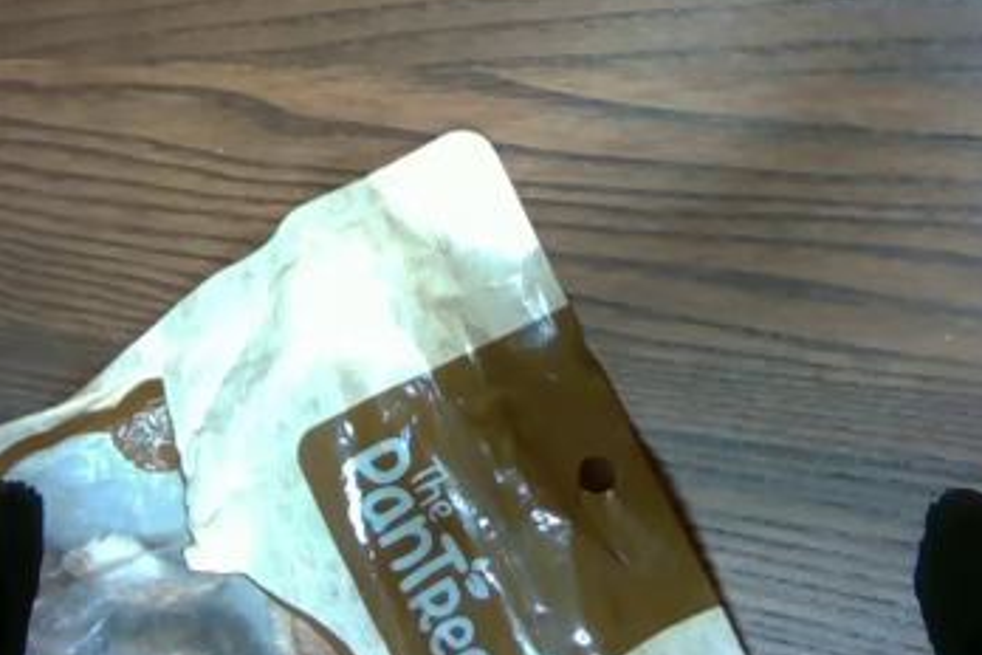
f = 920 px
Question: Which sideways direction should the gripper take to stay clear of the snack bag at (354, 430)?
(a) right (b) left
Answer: a

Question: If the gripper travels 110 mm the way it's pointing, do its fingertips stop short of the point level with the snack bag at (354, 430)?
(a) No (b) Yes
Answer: a

